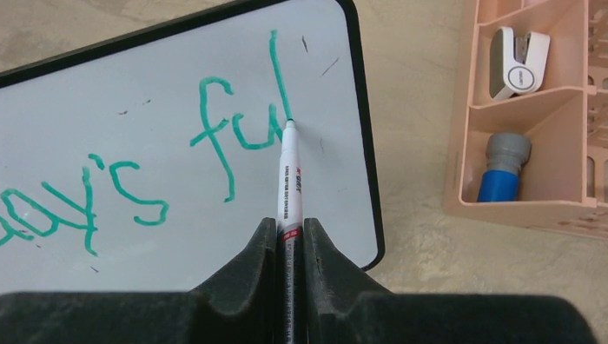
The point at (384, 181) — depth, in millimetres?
~339 mm.
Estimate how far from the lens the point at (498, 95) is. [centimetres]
~31.4 cm.
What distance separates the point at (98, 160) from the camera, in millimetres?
~190 mm.
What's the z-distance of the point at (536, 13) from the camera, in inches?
~12.2 in.
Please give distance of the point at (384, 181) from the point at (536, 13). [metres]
~0.180 m.
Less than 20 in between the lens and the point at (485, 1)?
Yep.
